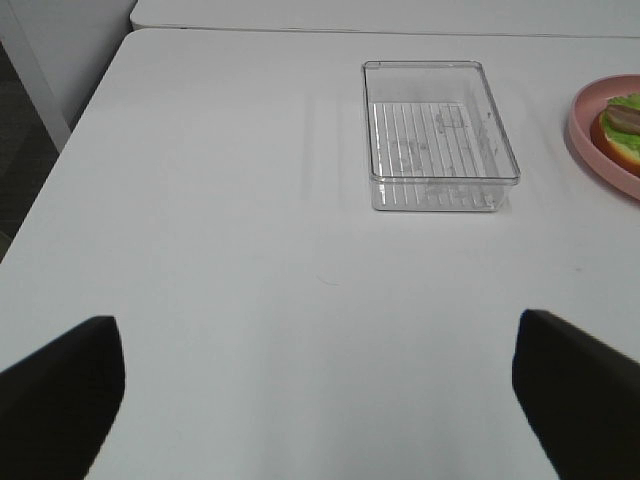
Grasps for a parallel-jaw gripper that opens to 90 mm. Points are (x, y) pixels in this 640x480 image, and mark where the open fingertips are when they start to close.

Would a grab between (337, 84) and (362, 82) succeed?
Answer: No

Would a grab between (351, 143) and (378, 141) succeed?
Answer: Yes

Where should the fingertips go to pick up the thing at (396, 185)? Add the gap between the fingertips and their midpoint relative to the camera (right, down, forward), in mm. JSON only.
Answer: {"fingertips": [[353, 142], [377, 141]], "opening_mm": 26, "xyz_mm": [51, -82, 531]}

